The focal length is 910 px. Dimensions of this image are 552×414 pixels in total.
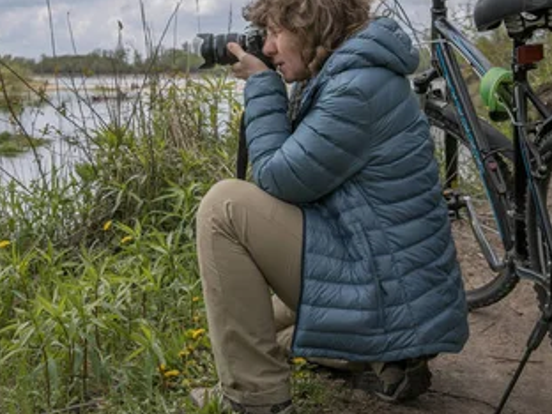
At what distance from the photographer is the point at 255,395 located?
2.34 m

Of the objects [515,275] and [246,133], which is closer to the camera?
[246,133]

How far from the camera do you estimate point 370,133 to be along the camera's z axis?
7.20 feet

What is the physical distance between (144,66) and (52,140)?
638 millimetres

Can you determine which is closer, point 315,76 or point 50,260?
point 315,76

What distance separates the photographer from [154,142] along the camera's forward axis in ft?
14.5

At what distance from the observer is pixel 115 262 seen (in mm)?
3569

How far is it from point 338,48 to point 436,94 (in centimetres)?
120

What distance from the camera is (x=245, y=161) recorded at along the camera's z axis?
2677 millimetres

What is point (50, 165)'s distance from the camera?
4.58 meters

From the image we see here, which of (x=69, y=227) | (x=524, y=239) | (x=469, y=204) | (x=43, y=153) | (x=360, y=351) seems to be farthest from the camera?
(x=43, y=153)

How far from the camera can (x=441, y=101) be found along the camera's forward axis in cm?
330

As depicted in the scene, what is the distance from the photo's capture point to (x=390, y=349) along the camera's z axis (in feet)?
7.37

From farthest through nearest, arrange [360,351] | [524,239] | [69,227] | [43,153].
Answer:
[43,153]
[69,227]
[524,239]
[360,351]

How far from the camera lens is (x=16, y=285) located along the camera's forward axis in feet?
11.4

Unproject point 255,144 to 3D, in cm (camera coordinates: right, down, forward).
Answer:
(-5, -16, 226)

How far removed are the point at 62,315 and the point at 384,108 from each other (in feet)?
3.72

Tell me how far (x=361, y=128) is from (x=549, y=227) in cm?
60

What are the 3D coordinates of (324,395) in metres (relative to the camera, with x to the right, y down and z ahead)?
(0.13, 0.53, 2.59)

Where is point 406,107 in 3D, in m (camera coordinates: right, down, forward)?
(0.32, -0.25, 2.26)

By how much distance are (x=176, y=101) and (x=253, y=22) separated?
230cm

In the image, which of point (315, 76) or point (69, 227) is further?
point (69, 227)

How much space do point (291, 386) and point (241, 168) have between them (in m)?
0.64
